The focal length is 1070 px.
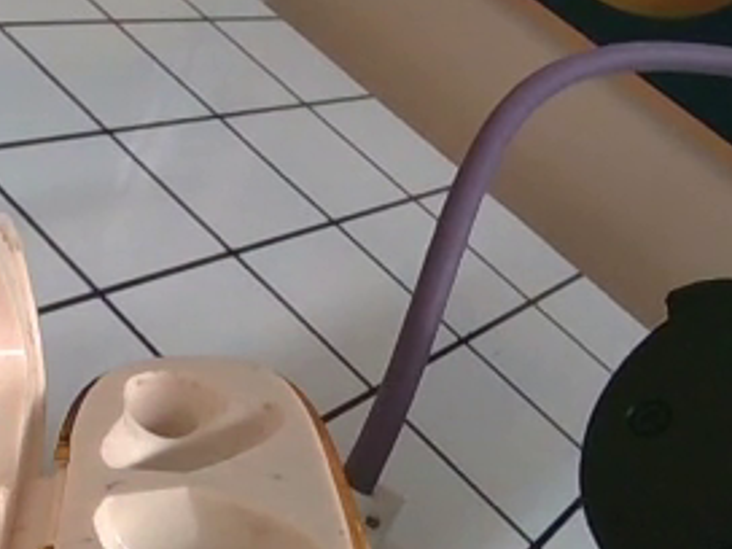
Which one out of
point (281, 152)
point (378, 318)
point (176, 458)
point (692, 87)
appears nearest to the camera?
point (176, 458)

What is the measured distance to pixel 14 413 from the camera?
8.6 centimetres

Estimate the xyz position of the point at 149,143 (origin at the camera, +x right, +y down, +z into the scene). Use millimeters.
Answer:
(-118, -71, 576)

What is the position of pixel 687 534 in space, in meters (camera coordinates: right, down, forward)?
(0.044, 0.036, 0.155)

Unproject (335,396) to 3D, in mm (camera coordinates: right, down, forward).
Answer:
(-15, 56, 490)

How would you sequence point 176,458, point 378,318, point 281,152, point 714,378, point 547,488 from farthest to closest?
1. point 281,152
2. point 378,318
3. point 547,488
4. point 714,378
5. point 176,458

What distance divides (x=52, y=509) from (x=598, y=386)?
0.59 metres

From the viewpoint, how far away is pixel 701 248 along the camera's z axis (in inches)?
30.96

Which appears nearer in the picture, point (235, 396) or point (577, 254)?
point (235, 396)

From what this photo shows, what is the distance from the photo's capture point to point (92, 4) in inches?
26.62

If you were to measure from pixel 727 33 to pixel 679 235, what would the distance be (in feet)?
0.45

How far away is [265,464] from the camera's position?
81 mm

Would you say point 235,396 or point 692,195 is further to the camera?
point 692,195

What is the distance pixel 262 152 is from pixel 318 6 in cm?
29.2

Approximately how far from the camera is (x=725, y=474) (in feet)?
0.52

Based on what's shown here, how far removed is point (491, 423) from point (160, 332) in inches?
7.22

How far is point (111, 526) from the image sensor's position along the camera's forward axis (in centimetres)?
7.3

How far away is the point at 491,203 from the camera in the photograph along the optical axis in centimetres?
77.3

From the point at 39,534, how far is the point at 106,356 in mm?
358

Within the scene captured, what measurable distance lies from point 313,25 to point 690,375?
768 millimetres

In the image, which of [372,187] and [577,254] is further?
[577,254]

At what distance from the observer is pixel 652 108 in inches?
31.03

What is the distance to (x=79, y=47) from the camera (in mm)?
620
